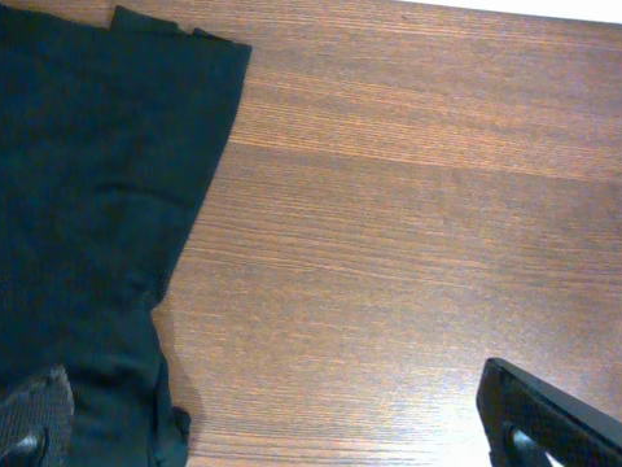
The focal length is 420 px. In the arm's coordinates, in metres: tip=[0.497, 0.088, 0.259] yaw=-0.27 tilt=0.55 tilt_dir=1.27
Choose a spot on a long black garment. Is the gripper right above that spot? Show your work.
Long black garment: pixel (79, 127)
Going straight down, the gripper lands at: (270, 301)
Error right in the picture ≈ -0.166 m
Error up in the picture ≈ 0.148 m
Picture right, in the arm's axes = (cos(yaw), sin(yaw)) = (cos(-0.27), sin(-0.27)) = (0.964, -0.267)
Picture up, in the arm's axes = (-sin(yaw), cos(yaw)) = (0.267, 0.964)
Move = error right × picture right + error up × picture up = -0.166 × (0.964, -0.267) + 0.148 × (0.267, 0.964) = (-0.121, 0.187) m
Target = tip + move = (0.497, 0.088) + (-0.121, 0.187) = (0.376, 0.275) m
Distance to move = √((-0.121)² + 0.187²) = 0.223 m
Lined up (within 0.02 m)? 0.223 ≥ 0.02, so no
